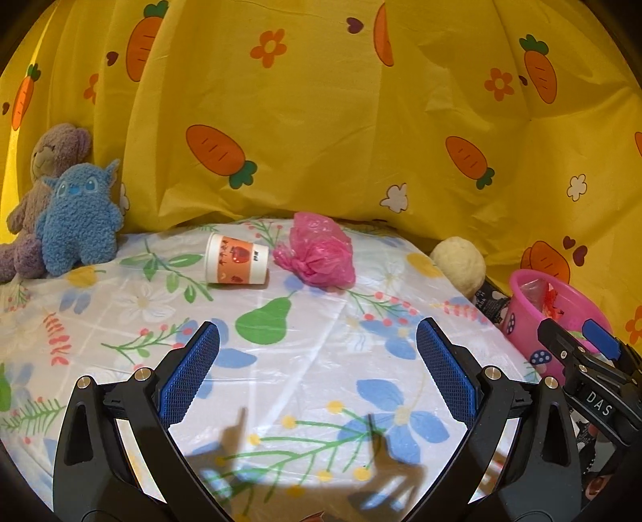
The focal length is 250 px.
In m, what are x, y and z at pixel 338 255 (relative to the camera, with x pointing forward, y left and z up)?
(0.307, -0.026, 0.001)

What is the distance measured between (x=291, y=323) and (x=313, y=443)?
146 millimetres

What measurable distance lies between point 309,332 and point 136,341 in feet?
0.665

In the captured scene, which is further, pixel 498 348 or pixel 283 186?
pixel 283 186

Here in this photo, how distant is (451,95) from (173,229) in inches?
25.84

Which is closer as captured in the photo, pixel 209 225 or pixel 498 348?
pixel 498 348

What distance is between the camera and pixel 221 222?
1.540 feet

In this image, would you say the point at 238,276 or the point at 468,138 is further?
the point at 468,138

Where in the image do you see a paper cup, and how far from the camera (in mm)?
[236, 260], 296 mm

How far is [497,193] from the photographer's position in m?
0.507

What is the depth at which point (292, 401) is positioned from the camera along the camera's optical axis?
0.187m

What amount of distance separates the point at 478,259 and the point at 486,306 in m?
0.153

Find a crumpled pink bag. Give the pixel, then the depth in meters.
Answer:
(317, 251), 0.321 meters

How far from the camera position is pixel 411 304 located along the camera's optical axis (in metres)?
0.325

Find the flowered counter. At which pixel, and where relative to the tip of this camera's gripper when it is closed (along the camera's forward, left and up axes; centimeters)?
[305,386], offset (7.3, 1.1, -8.6)

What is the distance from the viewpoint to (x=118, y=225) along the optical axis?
0.327 metres

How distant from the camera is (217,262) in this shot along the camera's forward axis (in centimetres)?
28.8

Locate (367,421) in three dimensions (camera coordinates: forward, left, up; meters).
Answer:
(0.175, -0.043, -0.143)

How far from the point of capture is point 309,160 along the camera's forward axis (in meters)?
0.401

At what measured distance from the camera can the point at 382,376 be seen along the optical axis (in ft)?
0.722
